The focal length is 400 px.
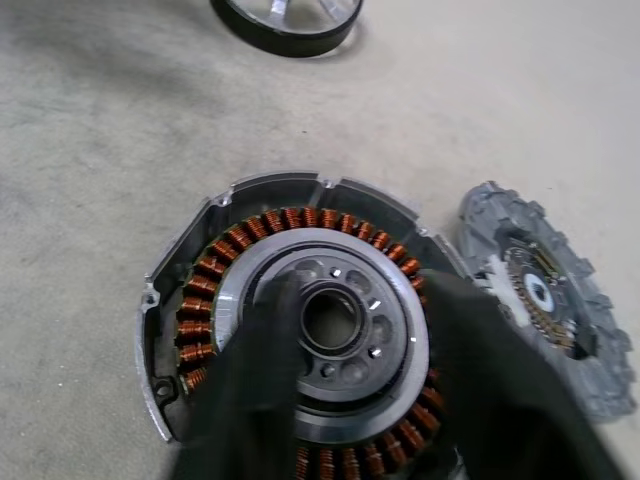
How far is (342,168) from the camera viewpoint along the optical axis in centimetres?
16.1

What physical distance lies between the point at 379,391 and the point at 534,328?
64 mm

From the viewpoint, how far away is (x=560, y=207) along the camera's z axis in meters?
0.191

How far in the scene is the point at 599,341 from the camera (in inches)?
5.37

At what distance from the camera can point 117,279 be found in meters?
0.112

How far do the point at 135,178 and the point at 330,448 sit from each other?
0.329ft

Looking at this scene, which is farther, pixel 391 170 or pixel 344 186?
pixel 391 170

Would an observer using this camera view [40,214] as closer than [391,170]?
Yes

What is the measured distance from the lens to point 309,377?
0.315 ft

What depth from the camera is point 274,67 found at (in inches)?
7.00

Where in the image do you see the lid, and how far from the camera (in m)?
[545, 301], 0.139 m

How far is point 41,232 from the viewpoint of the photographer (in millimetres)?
112

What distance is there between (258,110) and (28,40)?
0.086m

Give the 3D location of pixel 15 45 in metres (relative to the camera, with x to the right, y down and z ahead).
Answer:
(-0.107, -0.070, 0.140)

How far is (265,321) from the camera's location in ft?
0.255

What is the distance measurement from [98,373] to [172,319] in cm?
2.3

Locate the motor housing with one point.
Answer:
[305, 320]

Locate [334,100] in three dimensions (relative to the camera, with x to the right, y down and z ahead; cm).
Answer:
(0.9, -6.3, 17.9)

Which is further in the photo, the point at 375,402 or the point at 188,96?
the point at 188,96
